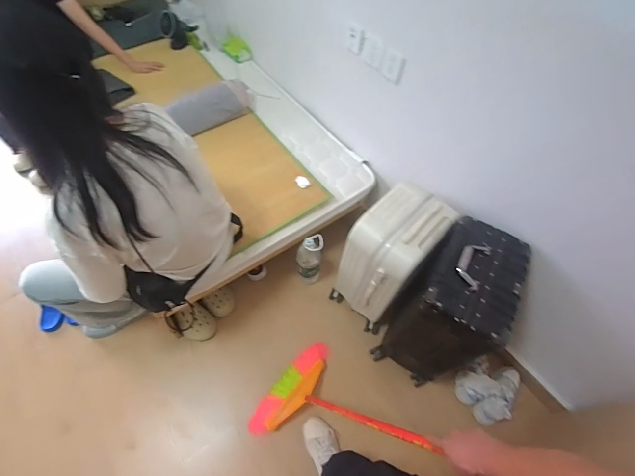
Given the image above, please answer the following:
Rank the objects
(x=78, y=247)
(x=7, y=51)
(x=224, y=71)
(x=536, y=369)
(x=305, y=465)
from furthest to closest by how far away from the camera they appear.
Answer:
(x=224, y=71), (x=536, y=369), (x=305, y=465), (x=78, y=247), (x=7, y=51)

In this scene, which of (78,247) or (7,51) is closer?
(7,51)

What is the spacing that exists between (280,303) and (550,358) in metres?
1.188

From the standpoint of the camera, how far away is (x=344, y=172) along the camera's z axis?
155.4cm

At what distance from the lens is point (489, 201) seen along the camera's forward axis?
1138 mm

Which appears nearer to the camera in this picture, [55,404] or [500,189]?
[500,189]

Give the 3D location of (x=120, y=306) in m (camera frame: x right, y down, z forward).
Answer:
(-0.847, 0.295, 1.361)

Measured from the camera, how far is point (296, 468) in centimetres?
126.2

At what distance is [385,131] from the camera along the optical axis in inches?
57.05

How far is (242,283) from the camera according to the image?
1625 mm

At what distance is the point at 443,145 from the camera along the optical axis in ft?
3.952

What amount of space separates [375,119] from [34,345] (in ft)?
6.178

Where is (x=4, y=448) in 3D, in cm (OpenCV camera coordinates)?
(-124.8, 84.1, 126.0)

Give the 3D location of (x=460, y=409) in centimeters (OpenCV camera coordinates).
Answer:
(62.3, 74.8, 138.1)

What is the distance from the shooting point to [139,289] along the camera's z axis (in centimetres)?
98.4

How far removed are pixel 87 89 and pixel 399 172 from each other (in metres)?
1.209

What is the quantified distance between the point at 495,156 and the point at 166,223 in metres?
0.996

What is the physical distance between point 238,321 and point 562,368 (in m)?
1.395

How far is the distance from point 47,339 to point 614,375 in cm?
225.2

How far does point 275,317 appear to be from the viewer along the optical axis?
1600 mm

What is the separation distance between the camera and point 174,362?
140.7cm

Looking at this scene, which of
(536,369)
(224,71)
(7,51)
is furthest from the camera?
(224,71)

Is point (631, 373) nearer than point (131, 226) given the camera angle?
No
